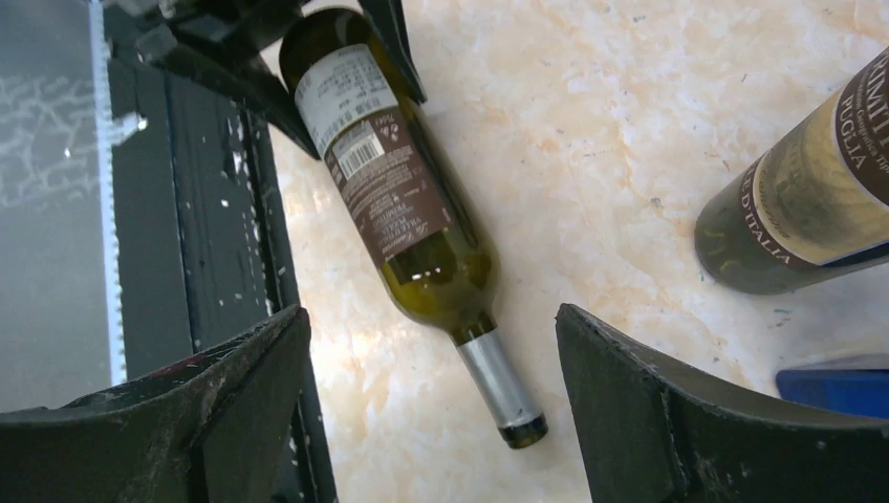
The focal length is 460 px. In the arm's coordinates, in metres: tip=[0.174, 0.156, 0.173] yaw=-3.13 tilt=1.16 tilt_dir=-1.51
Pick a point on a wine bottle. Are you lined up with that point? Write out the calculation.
Wine bottle: at (427, 243)
Spot straight below the gripper: (459, 349)
Gap right in the picture ~ -0.015 m
Gap up in the picture ~ 0.056 m
Picture right, in the arm's axes = (cos(yaw), sin(yaw)) = (cos(-3.13), sin(-3.13)) = (-1.000, -0.012)
Picture up, in the arm's axes = (-sin(yaw), cos(yaw)) = (0.012, -1.000)
Move = gap right * picture right + gap up * picture up = -0.015 * (-1.000, -0.012) + 0.056 * (0.012, -1.000) = (0.016, -0.056) m
New position = tip + move = (0.174, 0.156) + (0.016, -0.056) = (0.190, 0.100) m
Length of the move = sqrt(0.016**2 + (-0.056)**2) = 0.058 m
Lined up (within 0.02 m)? 0.058 >= 0.02, so no
